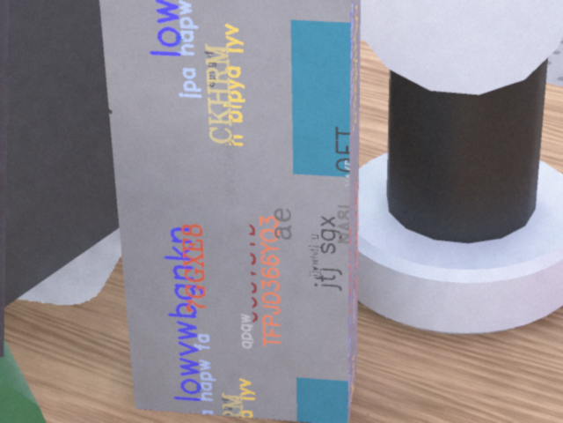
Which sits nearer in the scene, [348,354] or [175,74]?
[175,74]

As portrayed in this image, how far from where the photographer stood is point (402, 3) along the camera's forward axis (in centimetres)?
63.4

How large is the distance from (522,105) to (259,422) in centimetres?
17.3

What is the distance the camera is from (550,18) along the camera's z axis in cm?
62.3

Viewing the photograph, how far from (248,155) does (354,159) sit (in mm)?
42

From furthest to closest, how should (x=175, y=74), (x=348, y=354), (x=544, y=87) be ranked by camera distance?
(x=544, y=87) > (x=348, y=354) > (x=175, y=74)

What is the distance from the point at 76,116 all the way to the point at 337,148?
0.184 m

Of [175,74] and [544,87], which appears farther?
[544,87]

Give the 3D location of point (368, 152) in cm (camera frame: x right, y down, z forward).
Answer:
(4.5, -3.1, 83.9)

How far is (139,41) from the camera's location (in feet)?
1.881

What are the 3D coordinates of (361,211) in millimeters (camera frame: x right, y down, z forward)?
(37, 0, 729)

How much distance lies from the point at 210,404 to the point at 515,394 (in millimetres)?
128

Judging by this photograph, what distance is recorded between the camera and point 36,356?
0.700m

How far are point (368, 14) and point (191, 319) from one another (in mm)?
140

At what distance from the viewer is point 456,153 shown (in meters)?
0.682

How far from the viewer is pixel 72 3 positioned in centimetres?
70.3

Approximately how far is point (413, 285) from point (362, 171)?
3.25 inches

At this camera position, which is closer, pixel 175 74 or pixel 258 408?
pixel 175 74

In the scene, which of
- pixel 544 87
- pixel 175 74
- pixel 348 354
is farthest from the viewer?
pixel 544 87

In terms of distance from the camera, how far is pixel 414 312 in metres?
0.703

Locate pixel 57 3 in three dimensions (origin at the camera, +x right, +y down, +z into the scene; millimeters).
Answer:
(-97, -90, 694)

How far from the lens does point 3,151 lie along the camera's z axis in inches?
18.28

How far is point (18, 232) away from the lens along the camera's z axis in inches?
28.40
